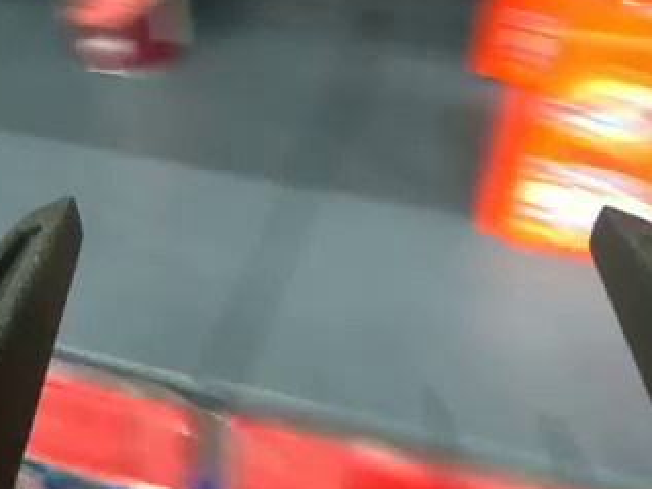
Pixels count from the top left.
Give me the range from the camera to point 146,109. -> 0.375 m
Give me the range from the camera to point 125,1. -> 0.364 m
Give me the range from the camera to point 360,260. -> 0.292 m
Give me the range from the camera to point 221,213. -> 0.312 m
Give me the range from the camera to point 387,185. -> 0.330 m
